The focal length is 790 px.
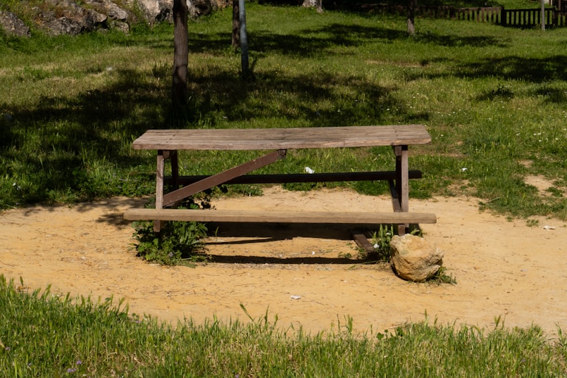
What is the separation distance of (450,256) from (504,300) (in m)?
1.16

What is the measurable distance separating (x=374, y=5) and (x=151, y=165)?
25445 mm

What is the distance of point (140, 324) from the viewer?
5361mm

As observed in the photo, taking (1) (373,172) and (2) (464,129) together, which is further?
(2) (464,129)

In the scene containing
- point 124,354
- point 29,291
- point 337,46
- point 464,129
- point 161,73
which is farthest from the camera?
point 337,46

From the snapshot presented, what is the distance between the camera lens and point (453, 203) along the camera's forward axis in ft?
30.6

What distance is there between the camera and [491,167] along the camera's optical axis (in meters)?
10.5

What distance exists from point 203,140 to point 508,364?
3.64m

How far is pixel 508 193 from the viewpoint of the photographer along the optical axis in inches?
373

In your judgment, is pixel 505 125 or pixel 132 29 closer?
pixel 505 125

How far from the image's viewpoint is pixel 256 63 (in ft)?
61.3

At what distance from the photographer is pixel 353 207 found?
9.10 metres

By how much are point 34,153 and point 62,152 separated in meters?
0.36

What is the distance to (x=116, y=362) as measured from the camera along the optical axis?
15.7 feet

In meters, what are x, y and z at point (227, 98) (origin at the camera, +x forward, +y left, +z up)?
(14.58, 1.03, 1.68)

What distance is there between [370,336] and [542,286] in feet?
6.67

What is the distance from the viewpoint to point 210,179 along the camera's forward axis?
7.49 m

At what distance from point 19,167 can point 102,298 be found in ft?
13.7

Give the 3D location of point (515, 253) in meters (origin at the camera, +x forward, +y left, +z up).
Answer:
(7.57, -2.22, -0.62)

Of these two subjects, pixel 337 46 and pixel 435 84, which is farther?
pixel 337 46

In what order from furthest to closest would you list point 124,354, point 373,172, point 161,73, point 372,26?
1. point 372,26
2. point 161,73
3. point 373,172
4. point 124,354

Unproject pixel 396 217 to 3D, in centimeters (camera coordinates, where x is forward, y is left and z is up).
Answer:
(701, -100, -26)

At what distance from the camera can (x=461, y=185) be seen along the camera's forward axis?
391 inches
